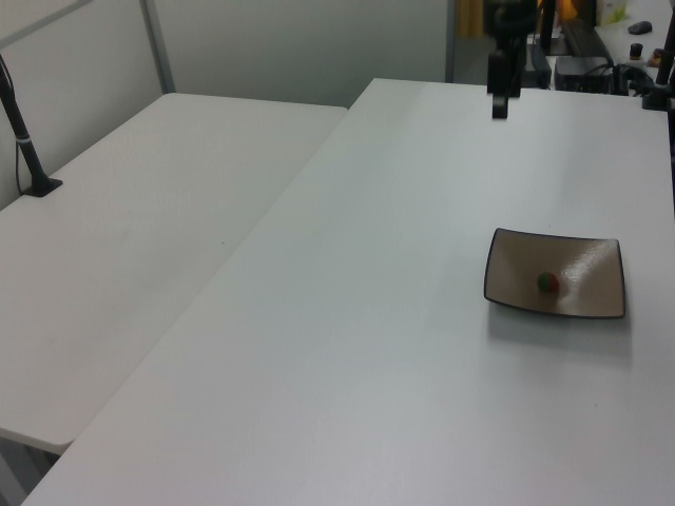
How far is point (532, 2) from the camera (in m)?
0.88
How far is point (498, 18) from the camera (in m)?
0.89
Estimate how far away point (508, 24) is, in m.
0.89
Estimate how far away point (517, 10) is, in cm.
87.6
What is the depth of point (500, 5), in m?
0.88
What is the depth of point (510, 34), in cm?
89.3
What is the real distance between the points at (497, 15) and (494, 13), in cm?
0.6
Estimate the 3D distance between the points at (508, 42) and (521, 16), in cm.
3.8
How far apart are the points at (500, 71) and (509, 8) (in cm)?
8.2
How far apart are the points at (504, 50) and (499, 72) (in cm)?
3.9
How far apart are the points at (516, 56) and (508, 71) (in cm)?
2.3
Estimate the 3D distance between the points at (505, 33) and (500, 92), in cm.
8.0
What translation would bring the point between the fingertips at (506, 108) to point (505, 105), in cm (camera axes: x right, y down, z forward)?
-1.5, 0.9, -5.1
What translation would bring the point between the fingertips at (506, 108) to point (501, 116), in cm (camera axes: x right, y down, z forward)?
-2.0, 2.3, -4.7
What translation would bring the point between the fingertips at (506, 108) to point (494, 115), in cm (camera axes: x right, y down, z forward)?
-3.0, 2.1, -4.3
